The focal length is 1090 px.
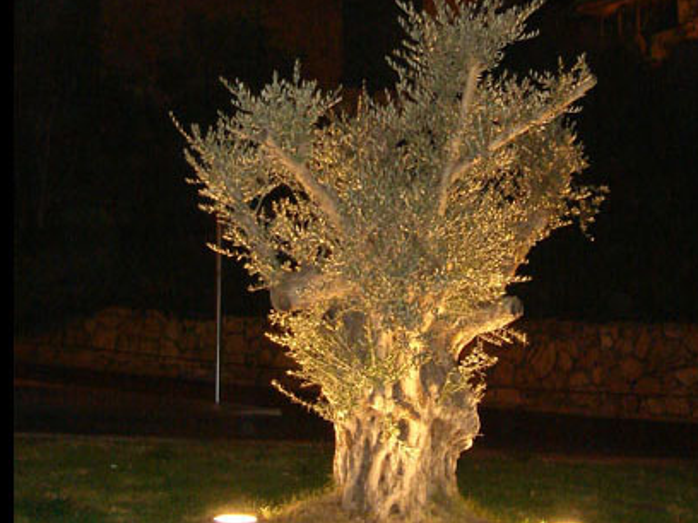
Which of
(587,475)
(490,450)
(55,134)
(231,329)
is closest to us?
(587,475)

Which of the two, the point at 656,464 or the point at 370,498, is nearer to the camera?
the point at 370,498

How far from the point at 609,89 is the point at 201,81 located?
15.1 meters

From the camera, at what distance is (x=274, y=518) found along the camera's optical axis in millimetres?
9059

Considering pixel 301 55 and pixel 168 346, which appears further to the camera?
pixel 301 55

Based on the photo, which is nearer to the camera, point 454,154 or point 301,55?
point 454,154

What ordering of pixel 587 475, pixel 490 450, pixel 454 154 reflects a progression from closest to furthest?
pixel 454 154, pixel 587 475, pixel 490 450

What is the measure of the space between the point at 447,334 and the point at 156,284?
20312 mm

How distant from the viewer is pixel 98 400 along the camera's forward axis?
19072mm

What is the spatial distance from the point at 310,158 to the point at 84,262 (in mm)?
23533

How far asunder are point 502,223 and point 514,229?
55 cm

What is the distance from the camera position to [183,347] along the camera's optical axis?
2557 centimetres

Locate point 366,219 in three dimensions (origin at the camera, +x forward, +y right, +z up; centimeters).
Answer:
(812, 13, 31)

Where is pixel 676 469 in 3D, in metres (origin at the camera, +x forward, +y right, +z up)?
(12.08, 3.65, -2.32)

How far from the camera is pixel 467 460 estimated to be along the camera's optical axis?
1293cm

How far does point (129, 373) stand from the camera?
2620 cm

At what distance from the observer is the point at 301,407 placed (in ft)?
63.0

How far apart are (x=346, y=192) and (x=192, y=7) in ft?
119

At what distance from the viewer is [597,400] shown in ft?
57.8

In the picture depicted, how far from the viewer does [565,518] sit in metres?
9.45

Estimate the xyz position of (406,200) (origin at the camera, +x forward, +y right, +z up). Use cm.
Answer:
(790, 42, 44)

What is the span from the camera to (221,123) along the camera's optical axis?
27.4ft

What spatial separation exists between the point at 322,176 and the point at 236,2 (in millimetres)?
36069
